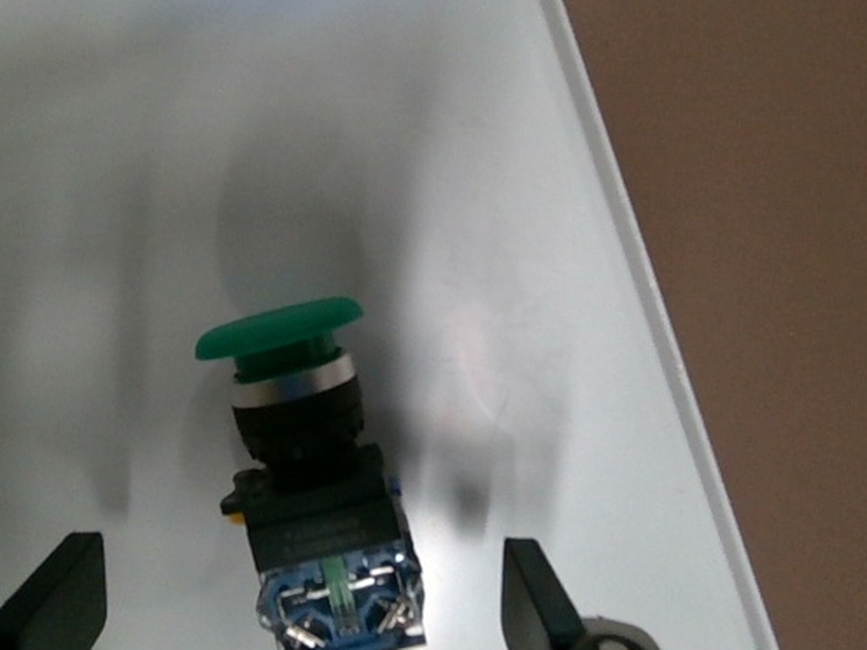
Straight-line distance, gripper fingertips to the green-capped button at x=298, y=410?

0.039 metres

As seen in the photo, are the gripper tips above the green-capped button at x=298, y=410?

no

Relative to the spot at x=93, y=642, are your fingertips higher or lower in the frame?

higher

